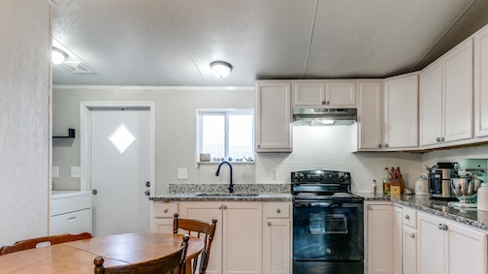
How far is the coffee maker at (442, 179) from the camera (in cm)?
268.9
